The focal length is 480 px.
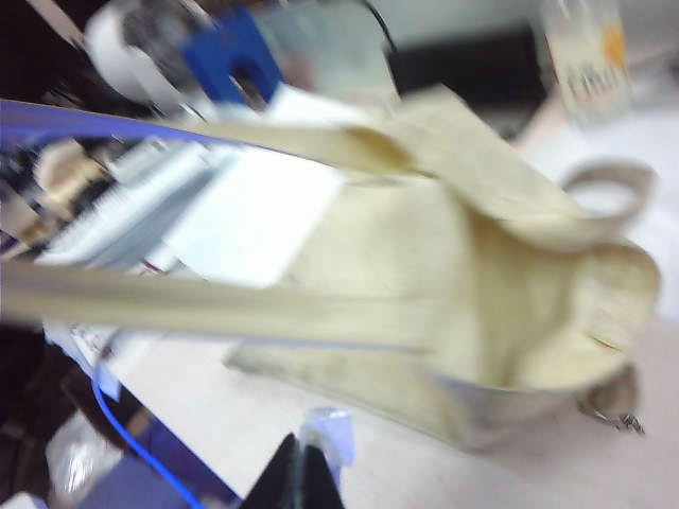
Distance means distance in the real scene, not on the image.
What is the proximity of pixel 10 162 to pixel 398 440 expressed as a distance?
1.749 metres

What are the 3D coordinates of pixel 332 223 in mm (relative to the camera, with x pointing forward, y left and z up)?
(582, 16, 36)

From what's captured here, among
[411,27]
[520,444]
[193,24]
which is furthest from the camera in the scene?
[193,24]

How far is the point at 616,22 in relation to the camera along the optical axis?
17.24 inches

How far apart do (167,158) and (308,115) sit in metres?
0.264

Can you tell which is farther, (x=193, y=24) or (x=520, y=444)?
(x=193, y=24)

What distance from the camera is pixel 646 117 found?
0.475 meters

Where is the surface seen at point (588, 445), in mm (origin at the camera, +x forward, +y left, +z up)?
(300, -150, -120)

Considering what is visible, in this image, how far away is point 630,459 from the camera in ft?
0.935

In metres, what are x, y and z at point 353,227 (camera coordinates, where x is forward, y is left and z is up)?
(0.554, -0.009, 0.029)

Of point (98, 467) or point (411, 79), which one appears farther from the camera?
point (98, 467)

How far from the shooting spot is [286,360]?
0.460 m

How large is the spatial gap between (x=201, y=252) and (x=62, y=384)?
83.2cm

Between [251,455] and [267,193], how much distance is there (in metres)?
0.375

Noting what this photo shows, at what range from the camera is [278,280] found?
0.562 metres

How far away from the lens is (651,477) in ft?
0.897

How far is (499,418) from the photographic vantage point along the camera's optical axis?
268 mm

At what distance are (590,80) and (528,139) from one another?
89 millimetres

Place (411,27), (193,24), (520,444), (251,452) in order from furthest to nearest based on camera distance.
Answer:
(193,24) > (411,27) > (251,452) > (520,444)

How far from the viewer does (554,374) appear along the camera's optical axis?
0.273m

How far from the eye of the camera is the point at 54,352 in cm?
156.8

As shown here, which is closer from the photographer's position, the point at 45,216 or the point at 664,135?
the point at 664,135

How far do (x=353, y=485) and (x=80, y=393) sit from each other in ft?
3.547
